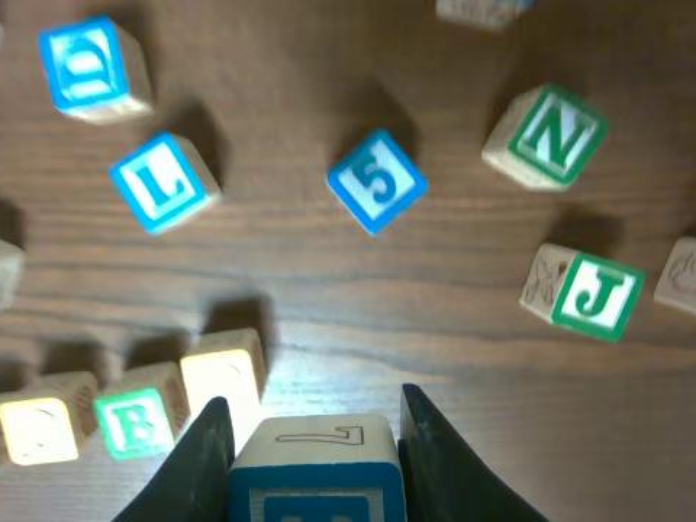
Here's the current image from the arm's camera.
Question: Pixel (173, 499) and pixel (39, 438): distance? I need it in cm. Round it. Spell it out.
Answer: Eighteen centimetres

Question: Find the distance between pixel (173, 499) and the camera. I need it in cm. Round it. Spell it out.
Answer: Six centimetres

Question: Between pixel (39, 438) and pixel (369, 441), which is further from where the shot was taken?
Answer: Pixel (39, 438)

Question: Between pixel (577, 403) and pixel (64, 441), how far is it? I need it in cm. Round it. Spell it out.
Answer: Twenty-four centimetres

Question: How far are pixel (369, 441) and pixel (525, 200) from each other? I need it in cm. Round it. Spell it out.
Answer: Seventeen centimetres

